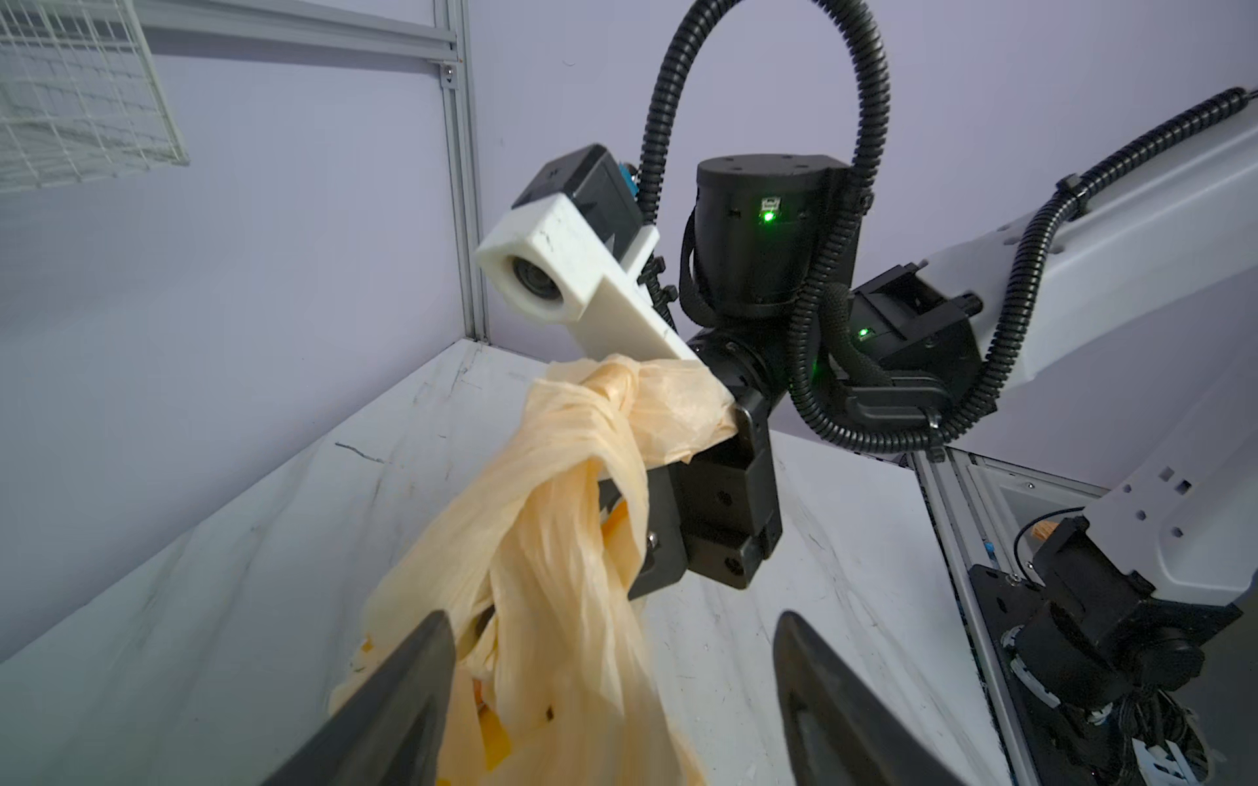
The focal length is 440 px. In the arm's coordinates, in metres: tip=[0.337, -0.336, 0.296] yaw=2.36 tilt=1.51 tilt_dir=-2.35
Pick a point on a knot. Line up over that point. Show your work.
Knot: pixel (613, 388)
Where the gripper would land: (606, 696)
Gap right in the picture ~ -0.003 m
Gap up in the picture ~ 0.055 m
Picture right, in the arm's axes = (cos(yaw), sin(yaw)) = (cos(2.36), sin(2.36)) = (-0.710, 0.704)
Picture up, in the arm's axes = (-sin(yaw), cos(yaw)) = (-0.704, -0.710)
Move = gap right * picture right + gap up * picture up = -0.003 * (-0.710, 0.704) + 0.055 * (-0.704, -0.710) = (-0.037, -0.041) m
Target = tip + move = (0.337, -0.336) + (-0.037, -0.041) = (0.300, -0.377) m
Length of the move = sqrt((-0.037)**2 + (-0.041)**2) = 0.055 m
Lined up already (within 0.02 m)? 0.055 >= 0.02, so no
